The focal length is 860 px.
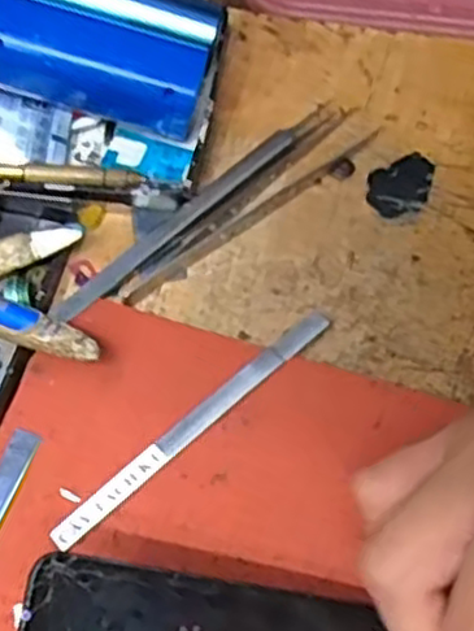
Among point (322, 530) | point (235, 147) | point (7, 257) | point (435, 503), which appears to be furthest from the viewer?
point (235, 147)

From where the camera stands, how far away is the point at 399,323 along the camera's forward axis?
336 millimetres

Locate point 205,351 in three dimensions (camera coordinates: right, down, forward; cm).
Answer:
(-1.2, 1.4, 33.3)

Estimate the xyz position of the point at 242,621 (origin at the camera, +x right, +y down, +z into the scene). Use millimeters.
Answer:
(1, 88, 247)

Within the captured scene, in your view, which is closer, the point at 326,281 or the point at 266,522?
the point at 266,522

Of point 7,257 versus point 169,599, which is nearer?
point 169,599

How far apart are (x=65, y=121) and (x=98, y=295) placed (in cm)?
8.6

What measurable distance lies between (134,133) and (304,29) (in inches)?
3.86

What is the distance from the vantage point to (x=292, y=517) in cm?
29.7

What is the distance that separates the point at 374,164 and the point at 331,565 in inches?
6.75

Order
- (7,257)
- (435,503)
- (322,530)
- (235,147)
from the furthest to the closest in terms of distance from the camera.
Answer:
1. (235,147)
2. (7,257)
3. (322,530)
4. (435,503)

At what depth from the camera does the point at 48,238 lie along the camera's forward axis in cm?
33.6

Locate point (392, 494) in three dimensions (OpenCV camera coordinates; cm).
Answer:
(4.5, 5.1, 24.8)

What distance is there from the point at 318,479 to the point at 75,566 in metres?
0.098

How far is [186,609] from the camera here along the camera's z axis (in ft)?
0.801

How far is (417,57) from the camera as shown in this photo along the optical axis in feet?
1.302

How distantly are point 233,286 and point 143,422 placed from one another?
6.9 centimetres

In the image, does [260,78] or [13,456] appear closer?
[13,456]

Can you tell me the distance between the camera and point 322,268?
1.146 feet

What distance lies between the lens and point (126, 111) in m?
0.368

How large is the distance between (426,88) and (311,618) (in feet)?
0.790

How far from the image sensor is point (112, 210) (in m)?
0.368

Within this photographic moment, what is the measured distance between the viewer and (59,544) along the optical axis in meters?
0.296
